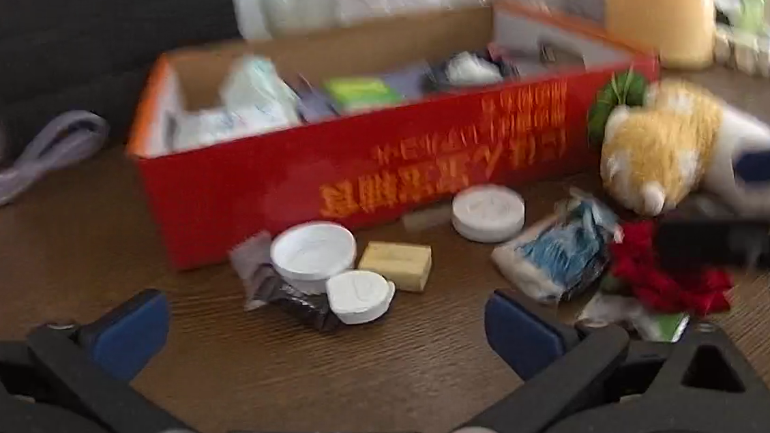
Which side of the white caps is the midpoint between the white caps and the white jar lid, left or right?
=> right
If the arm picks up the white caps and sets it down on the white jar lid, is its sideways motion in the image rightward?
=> yes
